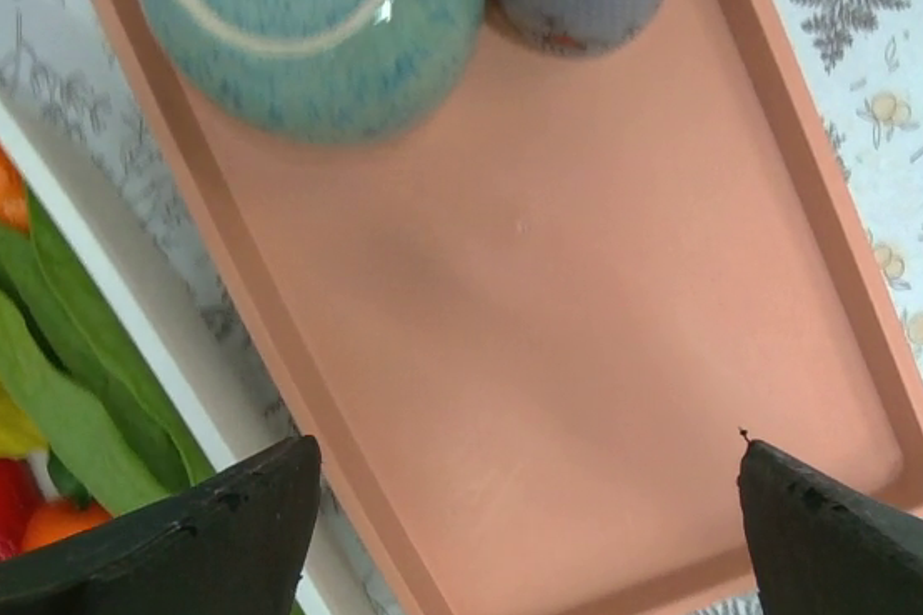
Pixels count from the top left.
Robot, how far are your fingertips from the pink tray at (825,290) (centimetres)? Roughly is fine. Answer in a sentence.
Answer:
The distance from the fingertips to the pink tray at (825,290) is 19 cm.
